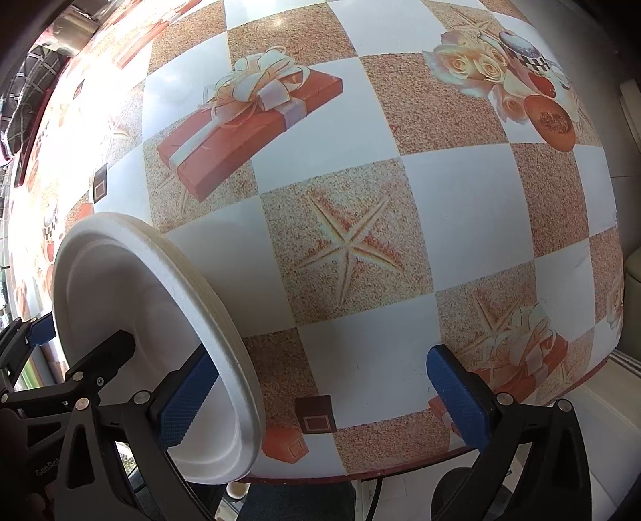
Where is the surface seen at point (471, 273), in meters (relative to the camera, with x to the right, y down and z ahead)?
(0.070, 0.000, 0.102)

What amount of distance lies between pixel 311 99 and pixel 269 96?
2.1 centimetres

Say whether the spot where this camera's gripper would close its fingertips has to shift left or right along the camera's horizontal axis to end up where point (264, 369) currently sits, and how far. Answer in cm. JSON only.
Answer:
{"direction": "left", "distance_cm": 3.1}

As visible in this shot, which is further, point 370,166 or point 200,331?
point 370,166

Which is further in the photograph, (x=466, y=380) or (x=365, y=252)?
(x=365, y=252)

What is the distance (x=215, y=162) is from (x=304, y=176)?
0.150 ft

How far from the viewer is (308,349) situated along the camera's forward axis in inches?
4.46

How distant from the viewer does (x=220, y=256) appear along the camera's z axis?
0.363ft

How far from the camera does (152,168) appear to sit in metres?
0.107

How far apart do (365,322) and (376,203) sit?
0.053 meters

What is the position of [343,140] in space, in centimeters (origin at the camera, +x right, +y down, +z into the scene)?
(0.9, -5.9, 9.9)

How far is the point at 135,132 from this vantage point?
10.3cm

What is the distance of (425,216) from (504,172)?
0.054 m

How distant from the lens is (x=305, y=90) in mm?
96

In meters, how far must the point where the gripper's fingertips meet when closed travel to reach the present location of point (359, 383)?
0.029

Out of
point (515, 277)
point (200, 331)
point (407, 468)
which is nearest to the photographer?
point (200, 331)

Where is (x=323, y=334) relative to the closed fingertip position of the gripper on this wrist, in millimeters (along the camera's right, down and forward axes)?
(-1, -9, -18)

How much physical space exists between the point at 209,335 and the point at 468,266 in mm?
109

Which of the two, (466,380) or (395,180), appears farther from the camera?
(395,180)

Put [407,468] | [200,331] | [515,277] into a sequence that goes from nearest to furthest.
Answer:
[200,331]
[515,277]
[407,468]

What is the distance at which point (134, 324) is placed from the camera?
11.3cm

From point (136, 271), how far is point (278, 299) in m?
0.077

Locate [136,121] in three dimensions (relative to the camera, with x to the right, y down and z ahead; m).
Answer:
(-0.121, -0.099, 0.102)

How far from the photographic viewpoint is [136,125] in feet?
0.337

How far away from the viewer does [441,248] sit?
0.334 ft

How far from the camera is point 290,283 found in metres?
0.110

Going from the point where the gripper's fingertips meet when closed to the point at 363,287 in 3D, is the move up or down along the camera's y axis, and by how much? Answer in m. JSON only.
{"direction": "up", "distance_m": 0.030}
